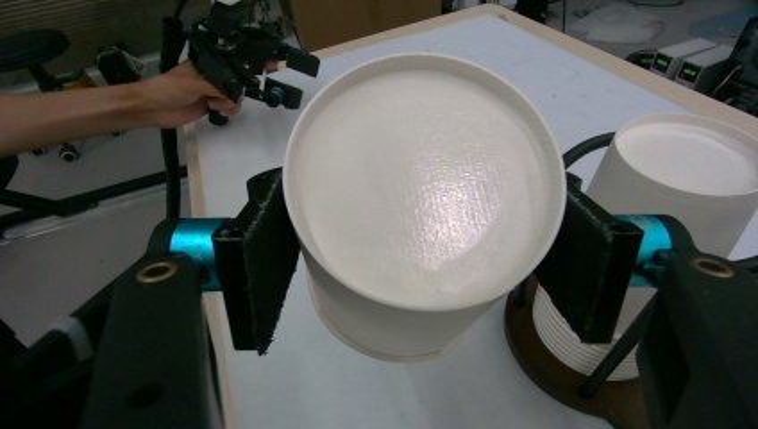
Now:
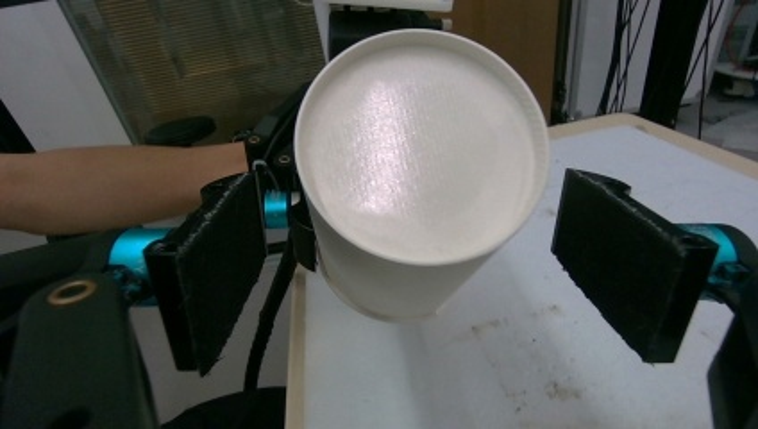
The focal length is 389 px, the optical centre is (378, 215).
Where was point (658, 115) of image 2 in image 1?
[531, 8]
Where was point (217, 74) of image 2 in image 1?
out of view
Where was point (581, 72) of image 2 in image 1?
out of view
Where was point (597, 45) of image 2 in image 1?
out of view
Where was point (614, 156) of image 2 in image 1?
[476, 42]
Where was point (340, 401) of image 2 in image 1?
hidden
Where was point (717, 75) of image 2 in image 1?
out of view
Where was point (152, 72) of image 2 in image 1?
out of view
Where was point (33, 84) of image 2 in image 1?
out of view
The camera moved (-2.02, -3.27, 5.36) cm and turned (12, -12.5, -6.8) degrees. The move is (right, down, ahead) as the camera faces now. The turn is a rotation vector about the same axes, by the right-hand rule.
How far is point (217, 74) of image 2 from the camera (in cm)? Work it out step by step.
Same point in image 1: out of view, so can't triangulate
Estimated depth ≈ 215.9 cm
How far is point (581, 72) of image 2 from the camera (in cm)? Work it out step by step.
Same point in image 1: out of view, so can't triangulate
Estimated depth ≈ 200.7 cm
